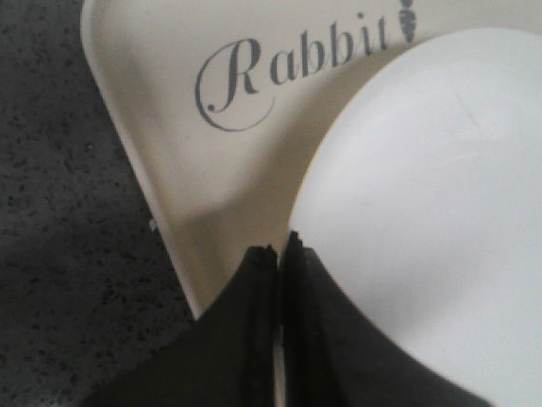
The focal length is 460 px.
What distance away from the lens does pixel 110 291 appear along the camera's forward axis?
0.491 feet

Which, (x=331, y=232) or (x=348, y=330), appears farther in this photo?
(x=331, y=232)

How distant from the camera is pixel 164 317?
0.501 feet

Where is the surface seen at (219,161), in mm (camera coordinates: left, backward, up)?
(18, -159, 15)

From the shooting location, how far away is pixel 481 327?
0.612 feet

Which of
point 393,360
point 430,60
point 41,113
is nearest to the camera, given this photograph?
point 393,360

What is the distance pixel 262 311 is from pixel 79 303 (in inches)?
3.12

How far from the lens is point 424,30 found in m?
0.186

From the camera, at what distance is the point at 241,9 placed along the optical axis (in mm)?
168

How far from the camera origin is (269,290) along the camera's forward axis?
10.3 cm

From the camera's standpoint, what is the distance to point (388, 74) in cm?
17.1

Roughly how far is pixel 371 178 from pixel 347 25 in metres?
0.060

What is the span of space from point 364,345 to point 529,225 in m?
0.150

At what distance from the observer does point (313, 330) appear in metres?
0.084

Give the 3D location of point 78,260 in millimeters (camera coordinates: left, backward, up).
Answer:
(60, -148, -17)

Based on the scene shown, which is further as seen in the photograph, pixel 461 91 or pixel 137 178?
pixel 461 91

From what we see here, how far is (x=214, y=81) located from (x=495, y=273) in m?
0.135

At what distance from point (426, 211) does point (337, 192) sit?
39 millimetres

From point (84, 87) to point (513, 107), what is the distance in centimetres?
16.6

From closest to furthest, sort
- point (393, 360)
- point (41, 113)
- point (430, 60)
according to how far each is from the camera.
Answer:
1. point (393, 360)
2. point (41, 113)
3. point (430, 60)

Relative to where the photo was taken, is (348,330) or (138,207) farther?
(138,207)

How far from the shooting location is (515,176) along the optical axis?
193 millimetres

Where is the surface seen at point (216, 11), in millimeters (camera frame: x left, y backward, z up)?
(20, -166, 70)
